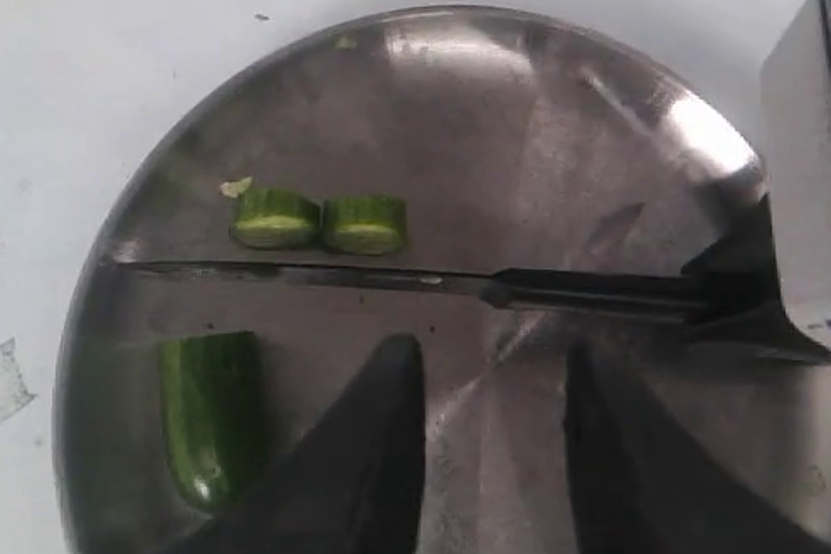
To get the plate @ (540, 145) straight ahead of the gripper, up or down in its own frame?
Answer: You'd move down.
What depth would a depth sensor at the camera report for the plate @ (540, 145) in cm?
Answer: Estimated at 31.0 centimeters.
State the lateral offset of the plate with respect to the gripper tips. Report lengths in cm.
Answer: 1.8 centimeters to the right, approximately.
